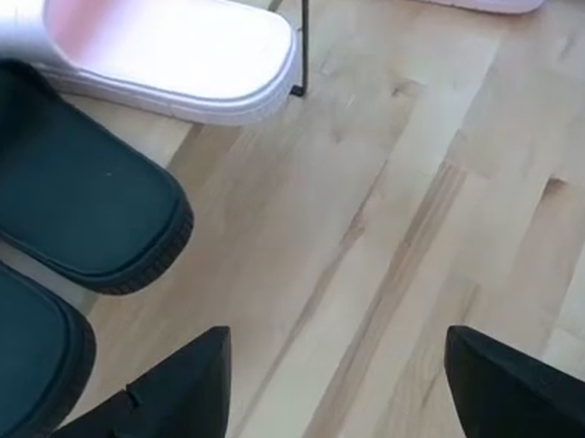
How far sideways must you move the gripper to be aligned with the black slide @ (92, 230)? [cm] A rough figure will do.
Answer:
Left: 10 centimeters.
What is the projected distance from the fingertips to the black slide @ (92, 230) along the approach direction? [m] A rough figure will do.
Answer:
Roughly 0.10 meters.
